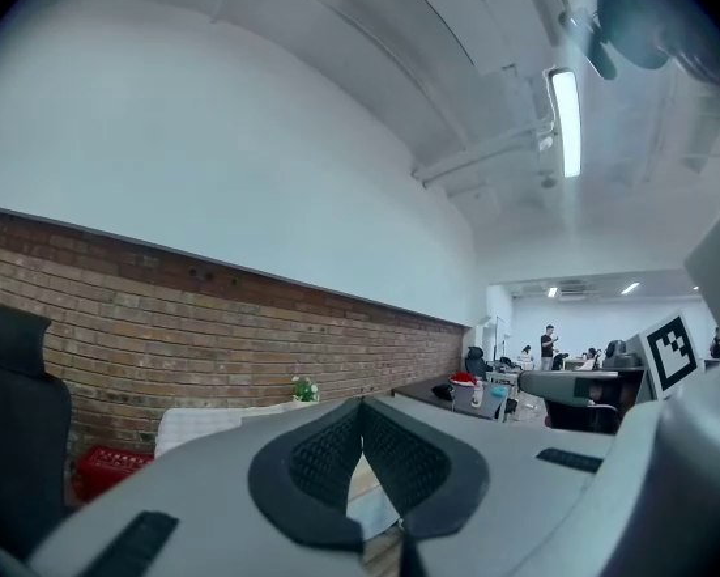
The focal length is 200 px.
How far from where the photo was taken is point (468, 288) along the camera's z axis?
2.75m

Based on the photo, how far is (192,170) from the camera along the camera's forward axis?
619mm

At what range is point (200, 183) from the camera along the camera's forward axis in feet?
2.12

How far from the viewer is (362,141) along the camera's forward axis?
1378 mm

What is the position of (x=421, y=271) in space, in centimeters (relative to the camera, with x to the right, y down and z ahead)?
(56.0, -15.9, 177.1)

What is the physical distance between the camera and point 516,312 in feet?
18.11

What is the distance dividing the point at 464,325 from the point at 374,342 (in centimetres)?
174.9

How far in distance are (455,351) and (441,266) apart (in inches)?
54.28

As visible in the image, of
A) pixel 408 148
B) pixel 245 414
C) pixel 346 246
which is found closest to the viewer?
pixel 245 414

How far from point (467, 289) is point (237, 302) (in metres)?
2.84

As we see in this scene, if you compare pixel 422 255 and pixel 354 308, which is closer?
pixel 354 308

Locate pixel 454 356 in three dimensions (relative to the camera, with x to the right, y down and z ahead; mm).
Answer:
(1361, 963, 2594)

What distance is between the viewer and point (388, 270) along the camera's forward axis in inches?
56.37

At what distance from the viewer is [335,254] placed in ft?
3.63

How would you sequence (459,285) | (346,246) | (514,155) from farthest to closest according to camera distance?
(459,285)
(514,155)
(346,246)

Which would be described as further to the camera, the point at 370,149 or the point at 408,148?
the point at 408,148

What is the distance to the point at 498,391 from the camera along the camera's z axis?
147.8 centimetres

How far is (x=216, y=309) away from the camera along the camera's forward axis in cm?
77.6

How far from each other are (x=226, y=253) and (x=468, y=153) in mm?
1973

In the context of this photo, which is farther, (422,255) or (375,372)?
(422,255)

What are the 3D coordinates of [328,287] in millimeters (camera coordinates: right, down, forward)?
(-169, -8, 1057)

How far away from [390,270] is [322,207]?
0.66 meters

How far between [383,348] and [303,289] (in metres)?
0.82
